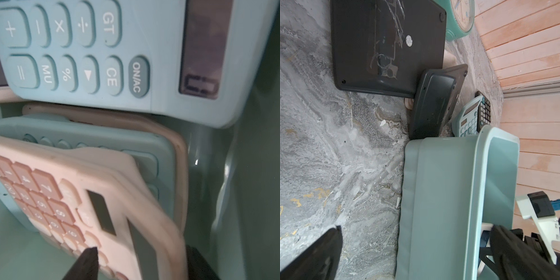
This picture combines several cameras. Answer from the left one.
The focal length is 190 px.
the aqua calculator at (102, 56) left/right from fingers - left by 2 centimetres
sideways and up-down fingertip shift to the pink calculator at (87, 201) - left by 3 centimetres / up by 3 centimetres
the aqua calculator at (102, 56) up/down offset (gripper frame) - up by 8 centimetres
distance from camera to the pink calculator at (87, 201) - 9 centimetres
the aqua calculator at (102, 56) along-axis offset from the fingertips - 4 centimetres
